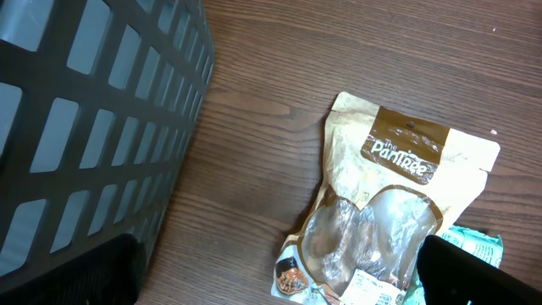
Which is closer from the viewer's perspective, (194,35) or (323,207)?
(194,35)

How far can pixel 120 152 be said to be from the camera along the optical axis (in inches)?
6.33

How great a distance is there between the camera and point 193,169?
12.04 inches

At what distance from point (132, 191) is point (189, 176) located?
0.370 feet

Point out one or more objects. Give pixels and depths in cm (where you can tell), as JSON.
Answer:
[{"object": "dark mesh basket", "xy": [85, 110]}, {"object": "brown Pantree snack bag", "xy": [389, 212], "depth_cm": 26.2}]

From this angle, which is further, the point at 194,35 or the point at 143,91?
the point at 194,35

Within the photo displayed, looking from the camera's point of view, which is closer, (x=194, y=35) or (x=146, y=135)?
(x=146, y=135)

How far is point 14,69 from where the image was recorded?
8.4 cm

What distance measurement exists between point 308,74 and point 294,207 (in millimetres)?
147

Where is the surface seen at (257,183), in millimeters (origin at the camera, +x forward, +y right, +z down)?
(302, -16, 33)

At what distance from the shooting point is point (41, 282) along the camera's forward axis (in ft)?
0.200

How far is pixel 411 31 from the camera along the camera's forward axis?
300 mm

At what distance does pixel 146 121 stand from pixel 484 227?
0.344 m

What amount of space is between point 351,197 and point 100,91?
0.218 meters

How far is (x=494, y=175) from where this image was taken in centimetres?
29.2

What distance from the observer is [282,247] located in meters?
0.278

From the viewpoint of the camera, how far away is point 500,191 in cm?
29.1

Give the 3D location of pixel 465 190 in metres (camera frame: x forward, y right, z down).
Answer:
(0.256, 0.182, 0.035)
